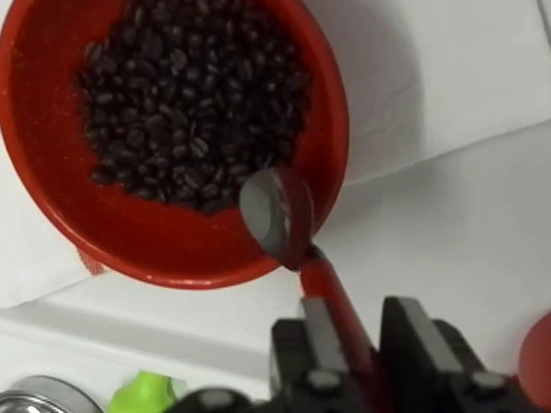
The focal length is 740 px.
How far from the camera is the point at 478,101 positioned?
332 mm

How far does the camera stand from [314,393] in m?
0.124

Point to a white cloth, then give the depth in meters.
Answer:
(483,73), 0.328 meters

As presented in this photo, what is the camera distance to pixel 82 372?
473mm

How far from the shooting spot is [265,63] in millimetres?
340

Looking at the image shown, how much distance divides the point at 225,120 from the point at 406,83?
0.084 m

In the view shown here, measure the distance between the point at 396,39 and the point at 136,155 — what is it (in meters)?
0.134

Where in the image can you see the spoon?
[277, 219]

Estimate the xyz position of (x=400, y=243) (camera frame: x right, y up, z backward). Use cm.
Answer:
(6.2, -1.9, -37.8)

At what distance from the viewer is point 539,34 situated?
1.041ft

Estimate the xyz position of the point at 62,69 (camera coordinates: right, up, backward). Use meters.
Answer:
(-0.102, 0.065, -0.355)

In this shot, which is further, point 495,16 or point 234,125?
point 234,125

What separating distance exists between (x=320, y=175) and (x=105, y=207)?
0.385 feet

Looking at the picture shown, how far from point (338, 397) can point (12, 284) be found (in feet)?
1.174

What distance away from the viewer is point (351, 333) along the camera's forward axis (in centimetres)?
16.7

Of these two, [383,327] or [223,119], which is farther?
[223,119]

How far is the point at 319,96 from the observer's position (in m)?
0.316

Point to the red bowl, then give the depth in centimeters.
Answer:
(30, 104), 34.7 centimeters

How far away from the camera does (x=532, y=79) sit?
0.324m

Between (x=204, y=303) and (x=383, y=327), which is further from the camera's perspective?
(x=204, y=303)
